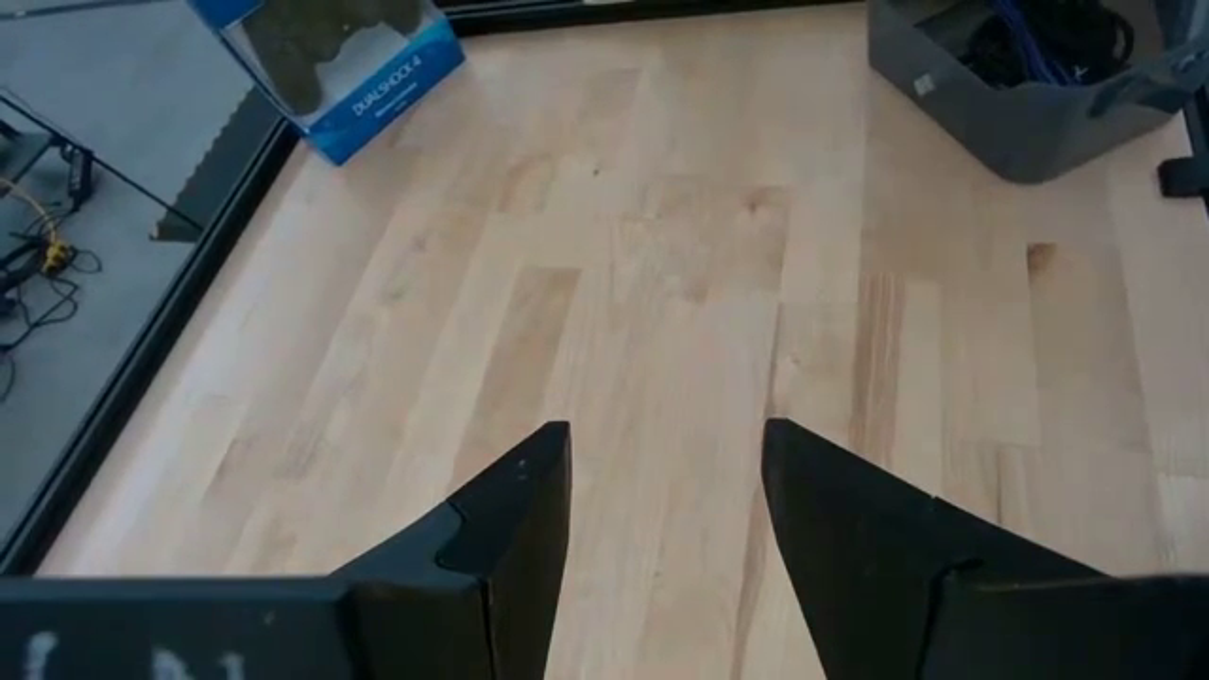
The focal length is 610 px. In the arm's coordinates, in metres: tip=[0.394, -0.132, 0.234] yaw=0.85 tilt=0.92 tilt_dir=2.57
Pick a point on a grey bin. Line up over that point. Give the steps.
Grey bin: at (1034, 129)
Where the gripper would land: (725, 626)
Gap right in the image ≈ 0.206 m
Gap up in the image ≈ 0.249 m
Image right, in the arm's axes = (cos(yaw), sin(yaw)) = (cos(0.85), sin(0.85)) = (0.660, 0.751)
Image up, in the arm's axes = (-sin(yaw), cos(yaw)) = (-0.751, 0.660)
Move = gap right × image right + gap up × image up = 0.206 × (0.660, 0.751) + 0.249 × (-0.751, 0.660) = (-0.051, 0.319) m
Goal = tip + move = (0.394, -0.132) + (-0.051, 0.319) = (0.343, 0.187) m
Distance to move = √((-0.051)² + 0.319²) = 0.323 m
Lined up to begin with (within 0.02 m)? 0.323 ≥ 0.02, so no
